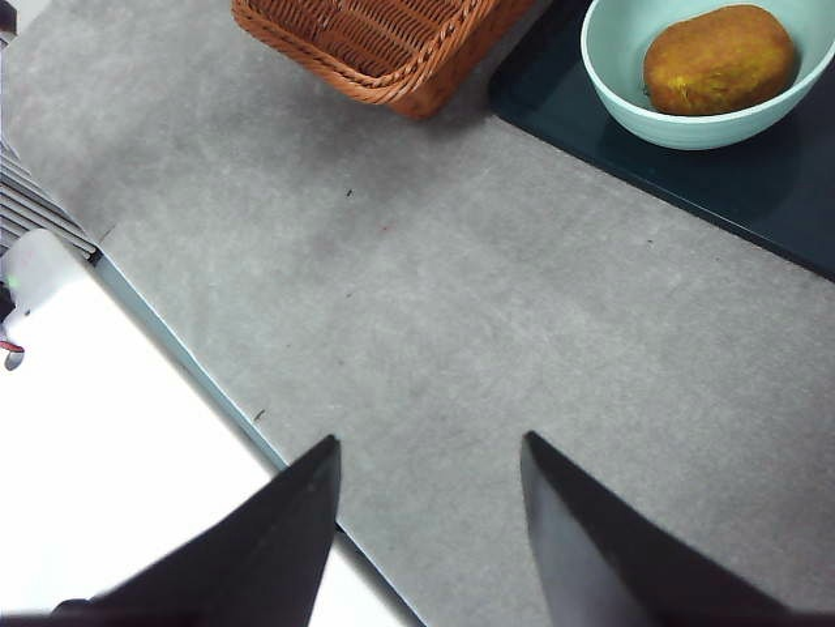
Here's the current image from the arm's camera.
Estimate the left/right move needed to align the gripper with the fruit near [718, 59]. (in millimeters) Right 140 millimeters.
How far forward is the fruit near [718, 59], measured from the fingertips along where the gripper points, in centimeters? About 20.6 centimeters.
